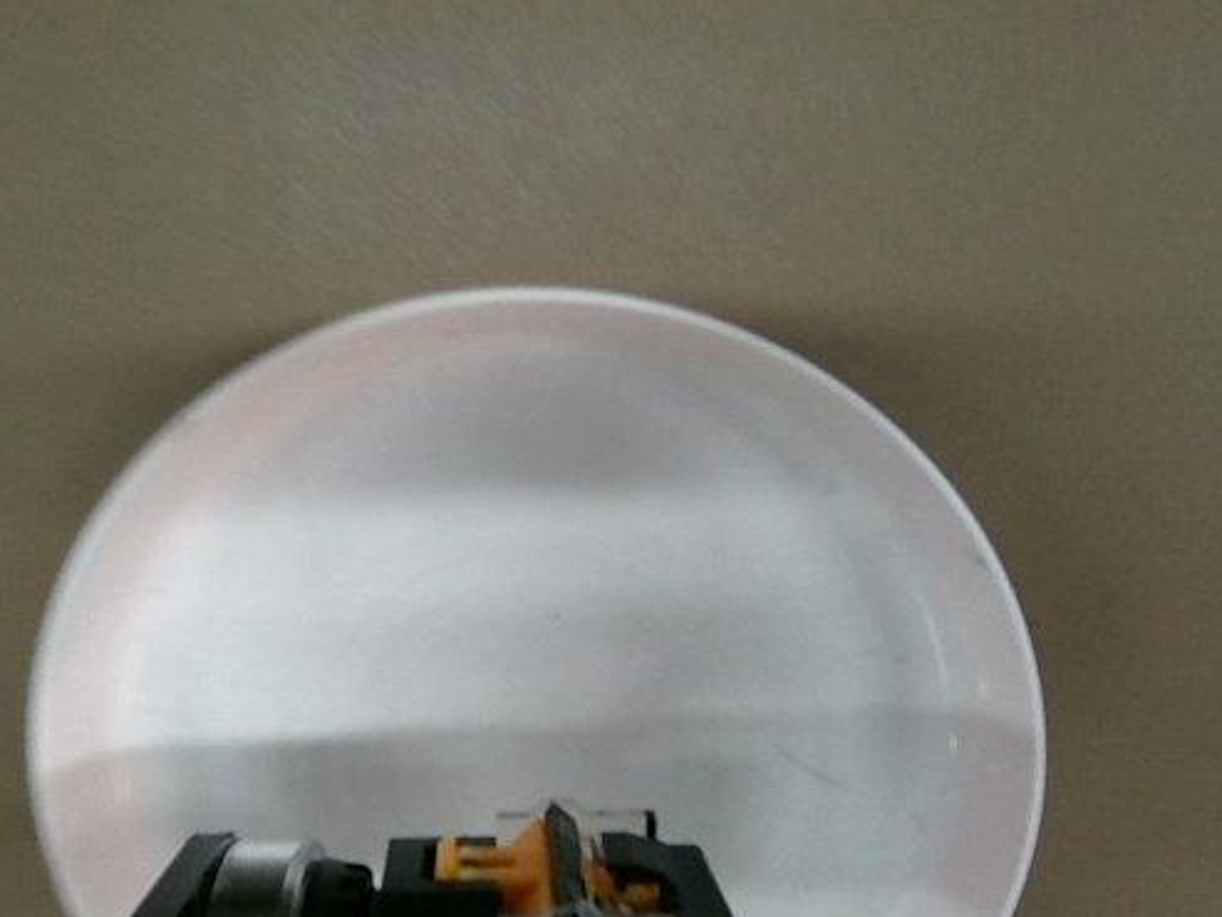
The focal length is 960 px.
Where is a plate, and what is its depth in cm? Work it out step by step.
Pixel: (487, 553)
Opposite edges: (60, 582), (1036, 689)
Size in pixels = sqrt((1036 - 60)**2 + (689 - 582)**2) = 982 px
Physical size ~ 17.1 cm
Distance = focal length * physical size / size in pixels = 960 * 17.1 / 982 = 16.7 cm
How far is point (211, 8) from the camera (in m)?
0.163
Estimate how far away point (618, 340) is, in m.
0.164
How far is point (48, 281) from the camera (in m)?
0.176
